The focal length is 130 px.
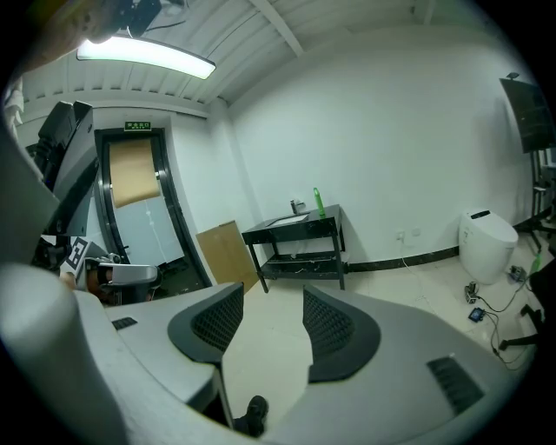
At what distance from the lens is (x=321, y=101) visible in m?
1.029

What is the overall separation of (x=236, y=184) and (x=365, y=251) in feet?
5.675

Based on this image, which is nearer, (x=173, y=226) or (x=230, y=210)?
(x=173, y=226)

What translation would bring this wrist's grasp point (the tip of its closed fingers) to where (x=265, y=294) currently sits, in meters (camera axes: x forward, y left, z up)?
(1.412, 0.116, -0.870)

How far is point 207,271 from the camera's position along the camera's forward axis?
5.063 feet

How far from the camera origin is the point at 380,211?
1084 mm

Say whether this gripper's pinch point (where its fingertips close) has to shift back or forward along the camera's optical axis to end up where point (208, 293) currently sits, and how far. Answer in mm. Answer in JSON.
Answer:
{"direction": "back", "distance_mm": 29}

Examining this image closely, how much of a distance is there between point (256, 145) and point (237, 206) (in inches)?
33.00

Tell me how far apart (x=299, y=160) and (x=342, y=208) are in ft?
2.266

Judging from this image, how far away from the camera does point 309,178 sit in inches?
53.32

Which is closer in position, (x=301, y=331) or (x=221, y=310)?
(x=221, y=310)

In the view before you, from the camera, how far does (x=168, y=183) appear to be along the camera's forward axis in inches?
54.22

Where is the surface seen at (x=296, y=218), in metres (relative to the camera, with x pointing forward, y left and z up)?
(1.370, -0.225, 0.021)

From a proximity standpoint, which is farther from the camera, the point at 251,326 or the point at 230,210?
the point at 230,210

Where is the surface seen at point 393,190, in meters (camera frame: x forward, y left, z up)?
(0.967, -1.111, 0.279)

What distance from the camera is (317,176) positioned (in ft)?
4.285

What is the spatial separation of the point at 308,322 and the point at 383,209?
1429 millimetres

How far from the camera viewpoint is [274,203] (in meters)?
1.669

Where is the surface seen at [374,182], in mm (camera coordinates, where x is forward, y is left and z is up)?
(1043, -941, 356)

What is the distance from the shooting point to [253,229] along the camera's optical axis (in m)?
1.385

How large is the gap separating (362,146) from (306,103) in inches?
29.25

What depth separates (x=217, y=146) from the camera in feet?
5.313

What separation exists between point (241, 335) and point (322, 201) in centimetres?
157.4

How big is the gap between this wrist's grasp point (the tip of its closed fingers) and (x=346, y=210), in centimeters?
137.7

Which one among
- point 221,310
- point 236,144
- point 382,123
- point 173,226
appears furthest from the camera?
point 236,144

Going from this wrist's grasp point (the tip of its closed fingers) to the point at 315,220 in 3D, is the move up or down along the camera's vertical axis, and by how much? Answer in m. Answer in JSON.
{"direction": "up", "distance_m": 0.055}

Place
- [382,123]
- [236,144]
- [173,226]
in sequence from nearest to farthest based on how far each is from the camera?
1. [382,123]
2. [173,226]
3. [236,144]
